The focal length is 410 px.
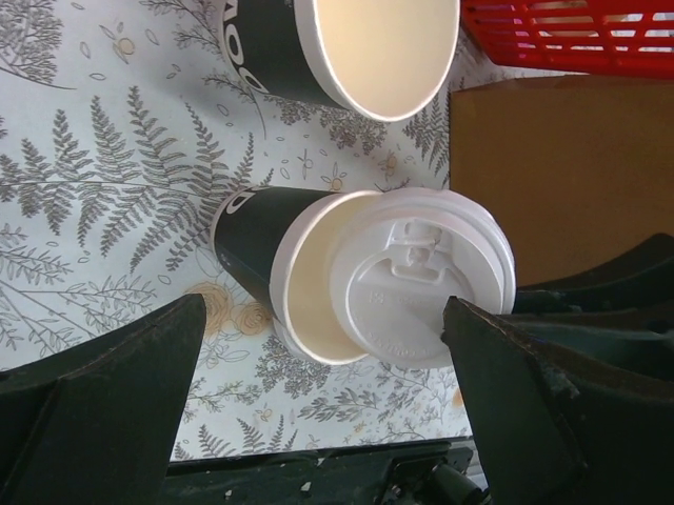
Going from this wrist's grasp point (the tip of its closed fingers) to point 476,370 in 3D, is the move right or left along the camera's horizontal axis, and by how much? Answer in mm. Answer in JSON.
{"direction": "right", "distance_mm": 44}

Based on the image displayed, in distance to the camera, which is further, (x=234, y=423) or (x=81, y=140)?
(x=234, y=423)

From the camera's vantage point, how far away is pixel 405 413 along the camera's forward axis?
47.6 centimetres

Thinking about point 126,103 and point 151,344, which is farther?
point 126,103

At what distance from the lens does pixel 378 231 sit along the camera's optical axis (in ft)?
0.563

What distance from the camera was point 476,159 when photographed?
0.379 metres

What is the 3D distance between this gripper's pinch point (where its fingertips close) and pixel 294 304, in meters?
0.033

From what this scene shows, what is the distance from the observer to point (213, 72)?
0.778 feet

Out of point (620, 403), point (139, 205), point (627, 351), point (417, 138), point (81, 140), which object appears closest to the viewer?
point (620, 403)

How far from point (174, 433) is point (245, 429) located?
223 mm

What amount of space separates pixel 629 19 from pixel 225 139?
0.873 feet

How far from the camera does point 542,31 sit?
307 mm

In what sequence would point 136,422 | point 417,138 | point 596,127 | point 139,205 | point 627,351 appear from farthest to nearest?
1. point 417,138
2. point 596,127
3. point 139,205
4. point 627,351
5. point 136,422

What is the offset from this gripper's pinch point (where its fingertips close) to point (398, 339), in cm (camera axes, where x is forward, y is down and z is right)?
(3.6, 1.9, 3.3)

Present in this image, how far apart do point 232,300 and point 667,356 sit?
237 mm

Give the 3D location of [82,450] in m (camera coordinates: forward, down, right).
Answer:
(0.077, 0.037, -0.046)

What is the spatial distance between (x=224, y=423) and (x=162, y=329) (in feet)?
0.755

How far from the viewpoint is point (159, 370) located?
11.1 cm

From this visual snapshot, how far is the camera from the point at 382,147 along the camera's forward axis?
0.337 m

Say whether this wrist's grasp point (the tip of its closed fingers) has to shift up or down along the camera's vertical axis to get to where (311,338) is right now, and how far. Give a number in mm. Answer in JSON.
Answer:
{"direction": "down", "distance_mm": 20}

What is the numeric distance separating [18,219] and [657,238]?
12.39 inches

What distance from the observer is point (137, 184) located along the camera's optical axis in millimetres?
228

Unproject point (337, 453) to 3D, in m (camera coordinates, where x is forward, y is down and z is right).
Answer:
(0.420, 0.202, 0.009)

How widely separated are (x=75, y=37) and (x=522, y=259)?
1.194ft

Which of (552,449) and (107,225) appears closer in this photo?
(552,449)

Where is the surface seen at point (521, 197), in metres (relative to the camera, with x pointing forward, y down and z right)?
(0.356, -0.051, 0.167)

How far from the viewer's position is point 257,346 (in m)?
0.312
